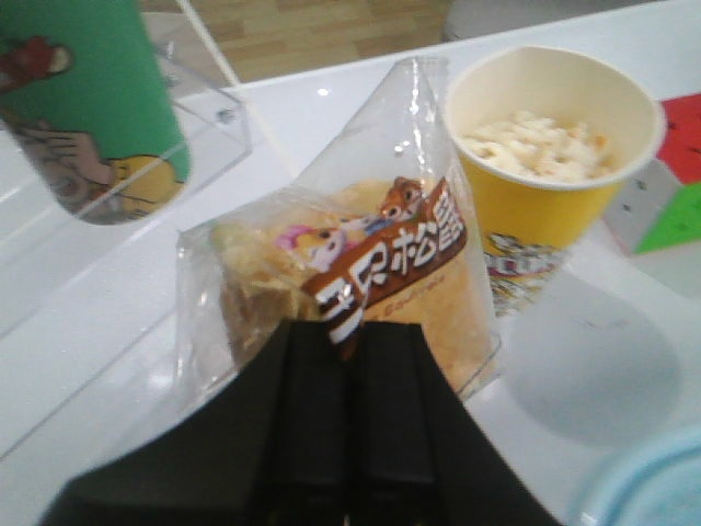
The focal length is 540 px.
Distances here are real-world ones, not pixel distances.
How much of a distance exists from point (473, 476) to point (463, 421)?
1.2 centimetres

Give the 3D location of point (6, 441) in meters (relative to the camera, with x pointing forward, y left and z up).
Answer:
(0.386, 0.247, -0.145)

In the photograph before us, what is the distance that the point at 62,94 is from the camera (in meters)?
0.190

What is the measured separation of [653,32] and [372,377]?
2.326ft

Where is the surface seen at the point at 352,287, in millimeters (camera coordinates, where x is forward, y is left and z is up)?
(109, 0, -10)

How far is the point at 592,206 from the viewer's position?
0.977 feet

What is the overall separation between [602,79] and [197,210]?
355 mm

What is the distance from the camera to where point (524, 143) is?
342 millimetres

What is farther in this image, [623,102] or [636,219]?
[636,219]

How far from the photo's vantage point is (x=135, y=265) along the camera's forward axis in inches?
18.59

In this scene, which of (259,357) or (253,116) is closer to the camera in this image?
(259,357)

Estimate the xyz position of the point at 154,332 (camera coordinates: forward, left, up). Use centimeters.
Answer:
(43.1, 15.7, -7.5)

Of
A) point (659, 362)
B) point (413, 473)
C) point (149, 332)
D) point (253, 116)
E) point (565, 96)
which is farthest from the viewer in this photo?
point (253, 116)

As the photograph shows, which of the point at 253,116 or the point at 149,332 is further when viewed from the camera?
the point at 253,116

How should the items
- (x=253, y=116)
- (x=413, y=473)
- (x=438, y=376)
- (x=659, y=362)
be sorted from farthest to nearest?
(x=253, y=116) > (x=659, y=362) > (x=438, y=376) > (x=413, y=473)

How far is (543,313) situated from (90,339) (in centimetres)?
36.0

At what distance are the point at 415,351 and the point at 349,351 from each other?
0.013m

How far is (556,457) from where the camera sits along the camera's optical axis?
36.2 cm

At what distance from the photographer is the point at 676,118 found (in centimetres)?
41.3

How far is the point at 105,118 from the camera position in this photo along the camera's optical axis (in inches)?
8.04

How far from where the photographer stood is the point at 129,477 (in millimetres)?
65

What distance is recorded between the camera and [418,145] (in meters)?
0.148

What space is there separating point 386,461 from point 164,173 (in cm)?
19.8
